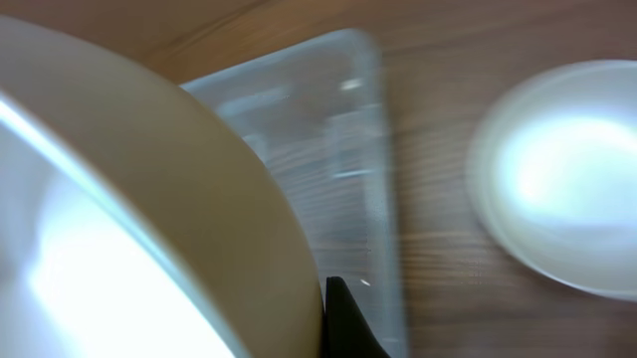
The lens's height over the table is 354 mm.
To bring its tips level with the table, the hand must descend 264 mm.
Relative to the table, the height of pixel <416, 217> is 0 mm.
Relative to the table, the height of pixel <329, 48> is 133 mm.
